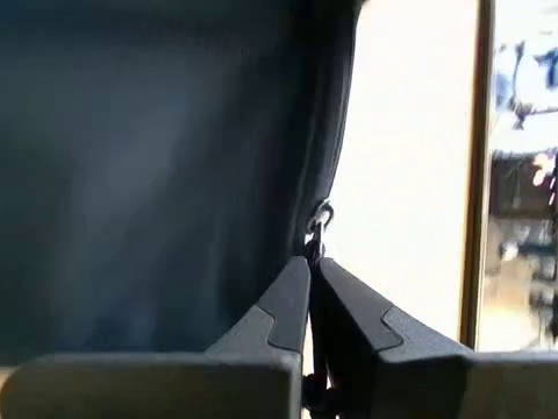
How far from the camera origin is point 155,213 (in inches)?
7.16

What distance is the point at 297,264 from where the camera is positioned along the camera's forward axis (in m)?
0.097

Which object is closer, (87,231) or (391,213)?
(87,231)

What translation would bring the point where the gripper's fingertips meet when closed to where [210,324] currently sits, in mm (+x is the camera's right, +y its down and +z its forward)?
(-45, 39, 81)

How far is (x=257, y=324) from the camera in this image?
0.217 ft

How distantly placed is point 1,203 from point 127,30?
93 millimetres

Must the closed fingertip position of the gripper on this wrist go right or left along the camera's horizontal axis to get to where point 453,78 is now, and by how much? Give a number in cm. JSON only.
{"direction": "right", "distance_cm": 22.3}

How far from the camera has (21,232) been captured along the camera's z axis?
148 millimetres

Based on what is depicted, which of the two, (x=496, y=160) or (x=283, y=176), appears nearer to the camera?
(x=283, y=176)

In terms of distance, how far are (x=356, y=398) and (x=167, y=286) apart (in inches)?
5.33

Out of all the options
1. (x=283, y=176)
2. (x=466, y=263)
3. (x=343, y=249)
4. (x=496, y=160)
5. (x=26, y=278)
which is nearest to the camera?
(x=26, y=278)

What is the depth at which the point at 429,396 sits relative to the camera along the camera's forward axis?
0.042 metres

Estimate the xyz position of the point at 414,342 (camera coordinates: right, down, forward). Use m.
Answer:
(0.022, 0.021, 0.060)

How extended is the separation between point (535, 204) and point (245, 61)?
3.490 metres

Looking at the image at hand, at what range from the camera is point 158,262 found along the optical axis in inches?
7.22

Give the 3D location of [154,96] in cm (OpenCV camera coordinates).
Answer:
(-6.0, -5.4, 17.9)

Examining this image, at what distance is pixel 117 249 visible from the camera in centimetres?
17.2

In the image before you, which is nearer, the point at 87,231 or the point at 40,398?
the point at 40,398

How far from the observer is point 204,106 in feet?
0.636

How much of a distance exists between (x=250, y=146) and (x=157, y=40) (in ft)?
0.223

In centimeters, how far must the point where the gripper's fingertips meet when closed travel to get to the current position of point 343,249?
23.0

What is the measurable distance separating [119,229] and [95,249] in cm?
1.3

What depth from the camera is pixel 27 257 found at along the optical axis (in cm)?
15.0

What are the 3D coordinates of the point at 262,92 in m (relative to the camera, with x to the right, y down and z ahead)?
(-0.009, -0.064, 0.205)

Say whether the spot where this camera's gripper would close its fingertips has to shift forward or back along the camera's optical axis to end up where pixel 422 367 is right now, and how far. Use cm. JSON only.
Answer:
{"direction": "back", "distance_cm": 6.5}

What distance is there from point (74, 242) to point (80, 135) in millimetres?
46

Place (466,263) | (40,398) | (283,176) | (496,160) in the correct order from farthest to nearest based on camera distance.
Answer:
(496,160), (466,263), (283,176), (40,398)
